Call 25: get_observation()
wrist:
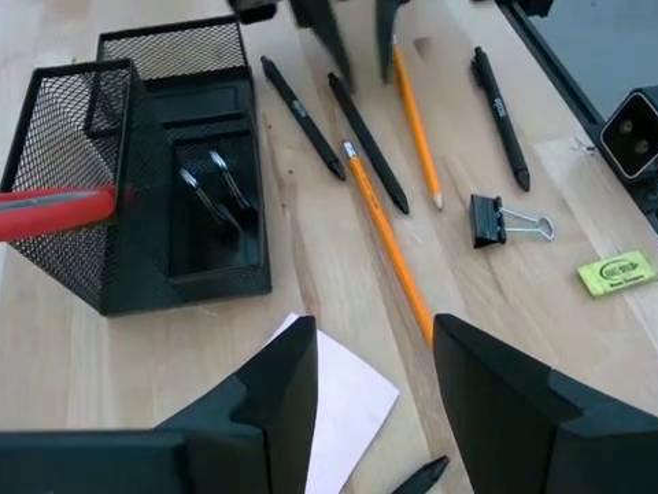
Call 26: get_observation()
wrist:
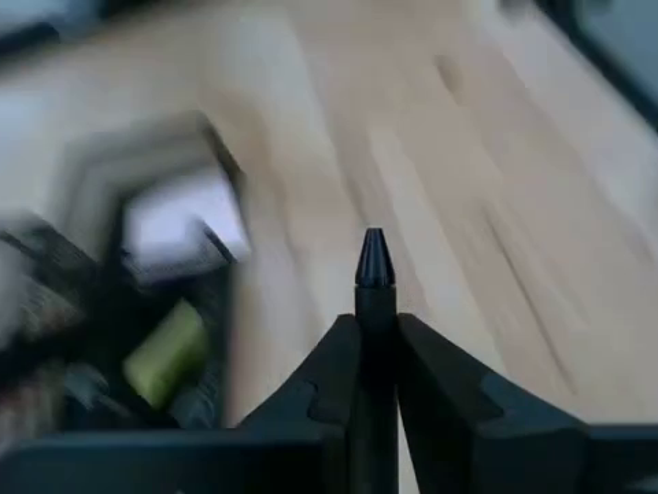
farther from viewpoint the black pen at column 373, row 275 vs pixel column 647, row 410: Pixel column 647, row 410
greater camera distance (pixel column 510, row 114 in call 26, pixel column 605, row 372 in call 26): Pixel column 510, row 114 in call 26
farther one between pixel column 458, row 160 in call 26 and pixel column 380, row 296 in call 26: Pixel column 458, row 160 in call 26
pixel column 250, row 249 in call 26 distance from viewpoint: 28.1 cm
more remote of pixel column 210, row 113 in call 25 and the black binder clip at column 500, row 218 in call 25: Pixel column 210, row 113 in call 25
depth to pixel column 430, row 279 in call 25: 27.1 cm
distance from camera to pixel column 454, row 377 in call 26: 7.2 cm
